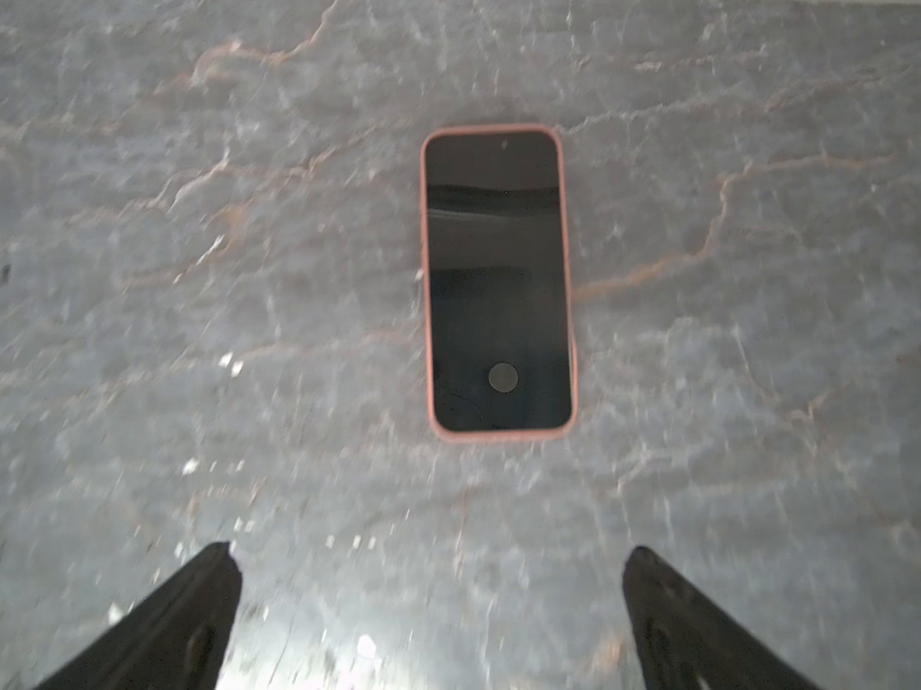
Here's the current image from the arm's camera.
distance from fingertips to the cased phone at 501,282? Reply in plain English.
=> Distance from the claw tips to the cased phone at 501,282 is estimated at 14.1 centimetres.
